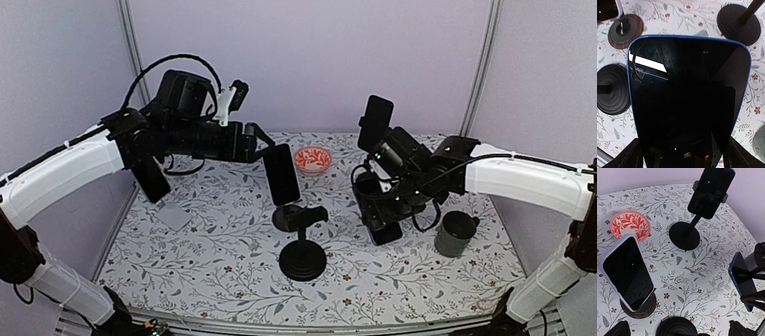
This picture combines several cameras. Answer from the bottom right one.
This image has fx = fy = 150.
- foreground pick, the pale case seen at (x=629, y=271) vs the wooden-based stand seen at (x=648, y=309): pale case
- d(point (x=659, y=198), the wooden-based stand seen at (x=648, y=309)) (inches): 16.6
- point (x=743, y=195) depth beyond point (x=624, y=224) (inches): 11.2
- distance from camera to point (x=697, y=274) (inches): 18.2
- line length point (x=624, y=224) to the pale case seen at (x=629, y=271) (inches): 9.5
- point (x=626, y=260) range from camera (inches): 8.7
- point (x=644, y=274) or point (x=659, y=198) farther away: point (x=659, y=198)
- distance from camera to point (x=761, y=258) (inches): 9.2
